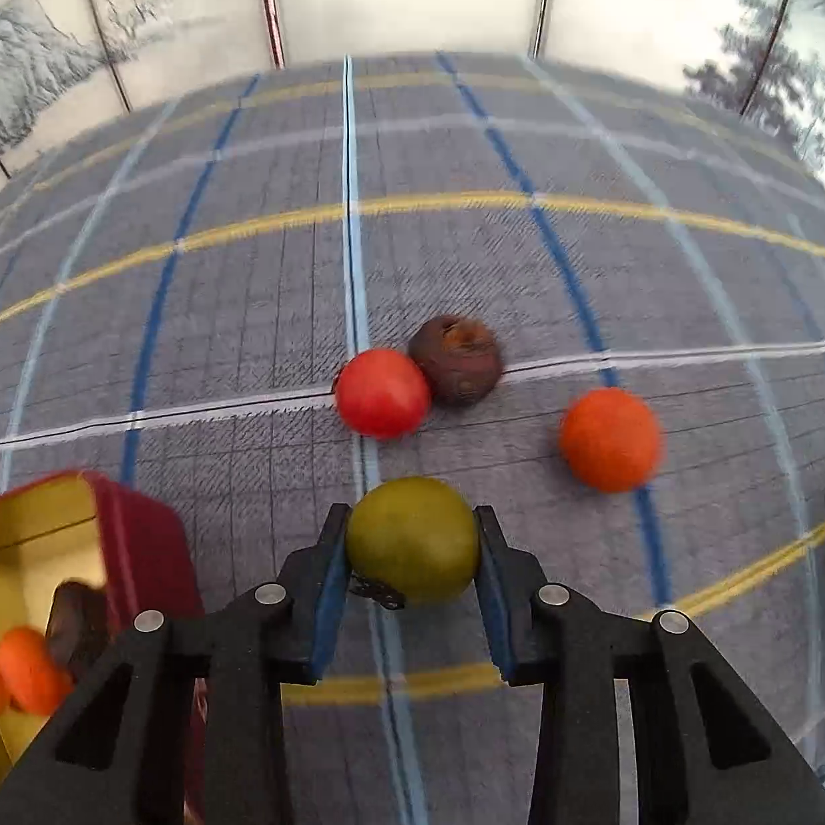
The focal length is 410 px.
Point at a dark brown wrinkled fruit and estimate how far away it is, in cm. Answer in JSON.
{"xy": [454, 350], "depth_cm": 14.0}
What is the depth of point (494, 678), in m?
0.113
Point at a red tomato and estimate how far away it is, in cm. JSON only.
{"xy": [380, 392], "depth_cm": 12.8}
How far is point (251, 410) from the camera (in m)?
0.153
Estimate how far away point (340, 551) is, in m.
0.093
